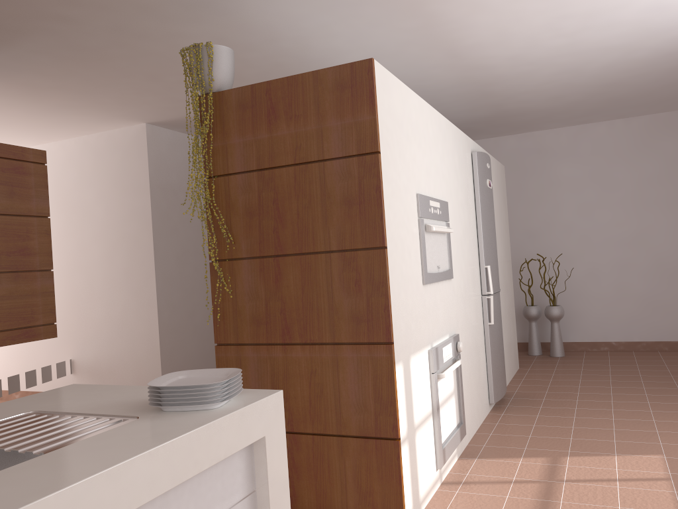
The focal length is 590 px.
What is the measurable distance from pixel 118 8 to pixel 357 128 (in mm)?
1446

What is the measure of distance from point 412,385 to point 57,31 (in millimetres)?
2624

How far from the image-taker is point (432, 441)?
9.44 feet

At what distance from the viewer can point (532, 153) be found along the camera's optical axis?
6709 mm

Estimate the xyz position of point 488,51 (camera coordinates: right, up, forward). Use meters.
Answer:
(1.00, 1.36, 3.94)

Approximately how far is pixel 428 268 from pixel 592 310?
13.9 feet

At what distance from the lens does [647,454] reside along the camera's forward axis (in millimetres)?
3188

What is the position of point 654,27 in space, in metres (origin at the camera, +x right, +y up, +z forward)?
(1.99, 1.43, 3.71)

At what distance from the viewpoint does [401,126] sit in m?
2.78

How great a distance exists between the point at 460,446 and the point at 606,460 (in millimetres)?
773

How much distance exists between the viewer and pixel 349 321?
8.28 ft

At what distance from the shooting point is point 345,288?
99.6 inches

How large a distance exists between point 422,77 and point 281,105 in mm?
2074

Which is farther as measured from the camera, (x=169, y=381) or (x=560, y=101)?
(x=560, y=101)

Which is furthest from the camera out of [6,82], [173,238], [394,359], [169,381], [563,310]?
[563,310]

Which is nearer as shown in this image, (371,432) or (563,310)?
(371,432)

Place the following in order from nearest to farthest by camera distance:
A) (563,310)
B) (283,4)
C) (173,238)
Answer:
(283,4), (173,238), (563,310)

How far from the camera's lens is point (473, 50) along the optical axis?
3906 mm

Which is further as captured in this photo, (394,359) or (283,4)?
(283,4)

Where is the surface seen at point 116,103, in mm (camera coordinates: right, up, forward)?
(-1717, 1166, 4524)

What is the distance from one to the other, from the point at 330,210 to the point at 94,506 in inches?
66.4

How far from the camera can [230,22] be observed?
3.21 metres

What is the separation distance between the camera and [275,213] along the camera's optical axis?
2667 mm
